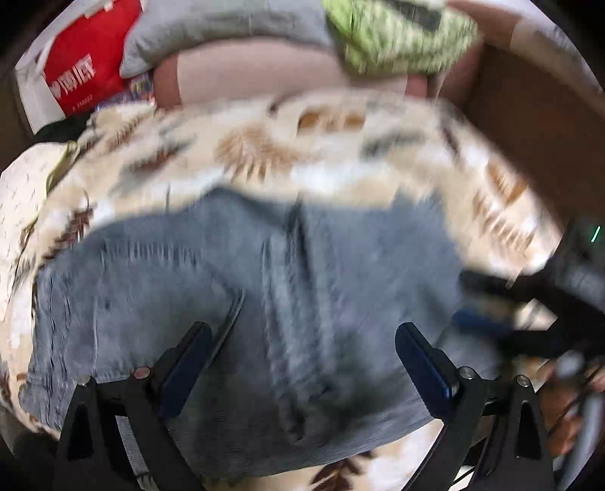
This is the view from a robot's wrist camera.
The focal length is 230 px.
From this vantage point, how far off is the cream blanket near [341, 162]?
11.2 in
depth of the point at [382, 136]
13.6 in
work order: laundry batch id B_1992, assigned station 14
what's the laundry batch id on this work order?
the laundry batch id is B_1992.
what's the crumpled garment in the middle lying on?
it's lying on a fabric with a leaf print.
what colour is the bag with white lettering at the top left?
the bag is red.
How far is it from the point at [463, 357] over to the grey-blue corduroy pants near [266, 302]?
6.8 in
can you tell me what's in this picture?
a crumpled grey-blue garment is spread on a cream leaf-print cloth, with folded fabrics and a red bag behind it and dark gripper fingers in front.
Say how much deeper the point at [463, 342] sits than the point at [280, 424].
1.5 in
